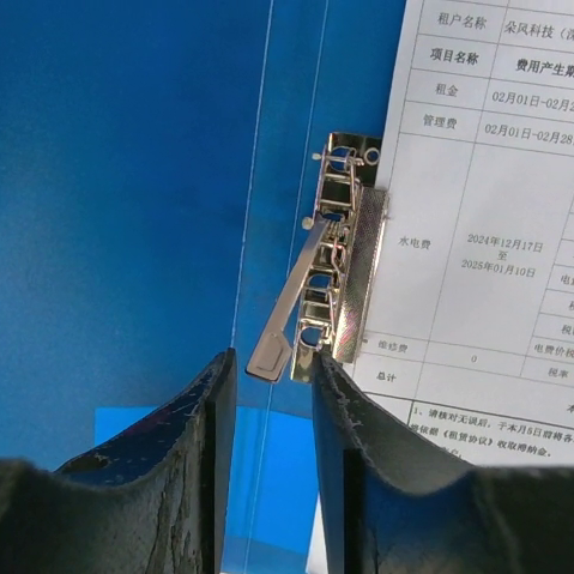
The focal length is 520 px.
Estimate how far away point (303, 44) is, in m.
0.175
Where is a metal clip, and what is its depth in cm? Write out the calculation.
Position in the image: (330, 277)
Edges: (295, 379), (373, 137)
Apparent span = sqrt((373 - 295)**2 + (379 - 137)**2) = 254 px
True span ~ 9.9 cm
Depth = focal length * true span / apparent span = 520 * 9.9 / 254 = 20.3 cm
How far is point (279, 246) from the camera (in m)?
0.198
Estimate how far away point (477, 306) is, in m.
0.194
